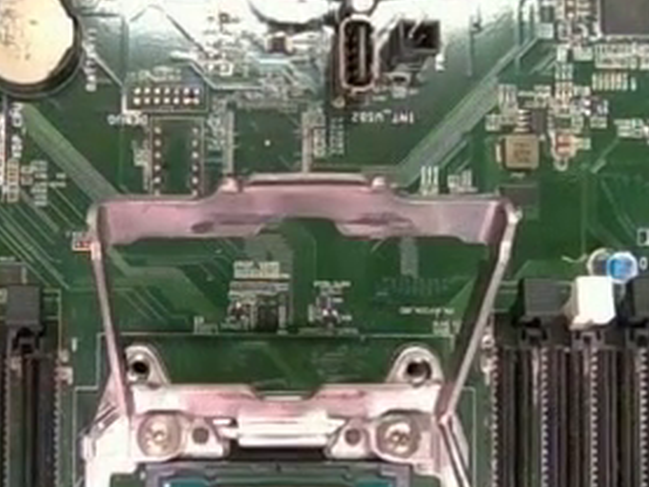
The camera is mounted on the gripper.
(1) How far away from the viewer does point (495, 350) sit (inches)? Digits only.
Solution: 7.6
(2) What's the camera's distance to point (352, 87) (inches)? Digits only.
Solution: 7.1
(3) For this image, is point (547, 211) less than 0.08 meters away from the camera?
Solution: no
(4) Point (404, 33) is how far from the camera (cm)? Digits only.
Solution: 18.6
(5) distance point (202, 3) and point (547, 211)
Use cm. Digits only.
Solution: 8.3
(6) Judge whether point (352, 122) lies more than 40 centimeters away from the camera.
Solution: no
